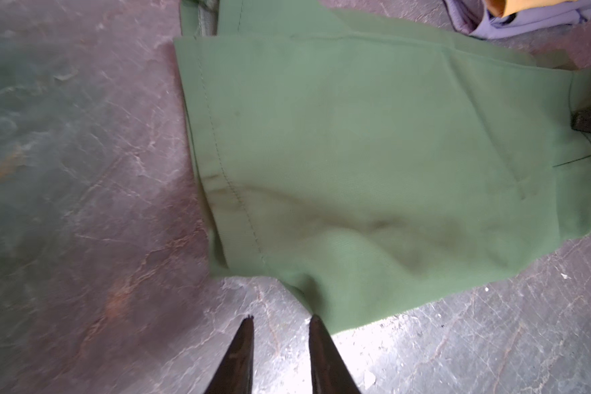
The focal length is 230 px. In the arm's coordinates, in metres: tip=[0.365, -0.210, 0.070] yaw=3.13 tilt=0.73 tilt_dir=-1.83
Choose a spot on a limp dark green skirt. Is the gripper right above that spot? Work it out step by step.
Limp dark green skirt: at (362, 139)
Where the gripper would land: (263, 302)
Gap right in the image ≈ 0.073 m
Gap up in the image ≈ 0.109 m
Image right, in the arm's axes = (cos(yaw), sin(yaw)) = (cos(3.13), sin(3.13)) = (-1.000, 0.012)
Image up, in the arm's axes = (-sin(yaw), cos(yaw)) = (-0.012, -1.000)
Move = gap right × image right + gap up × image up = 0.073 × (-1.000, 0.012) + 0.109 × (-0.012, -1.000) = (-0.074, -0.108) m
New position = tip + move = (0.365, -0.210) + (-0.074, -0.108) = (0.291, -0.318) m
Distance to move = √((-0.074)² + (-0.108)²) = 0.131 m
Lined up (within 0.02 m)? 0.131 ≥ 0.02, so no
